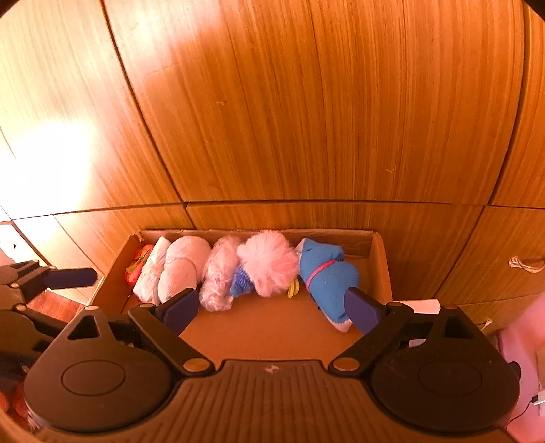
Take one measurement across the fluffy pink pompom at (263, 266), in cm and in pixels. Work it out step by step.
Real span ≈ 5.3 cm
Opposite edges: (247, 277), (293, 248)
Apparent span = sqrt((293 - 247)^2 + (277 - 248)^2) = 54 px
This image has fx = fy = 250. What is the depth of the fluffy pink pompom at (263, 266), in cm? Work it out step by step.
Depth = focal length * real span / apparent span = 250 * 5.3 / 54 = 24.5 cm
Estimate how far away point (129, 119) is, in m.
0.183
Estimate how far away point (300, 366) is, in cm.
5.6
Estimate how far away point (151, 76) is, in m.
0.155
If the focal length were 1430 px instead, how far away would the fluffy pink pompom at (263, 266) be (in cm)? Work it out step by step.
Depth = focal length * real span / apparent span = 1430 * 5.3 / 54 = 140.4 cm
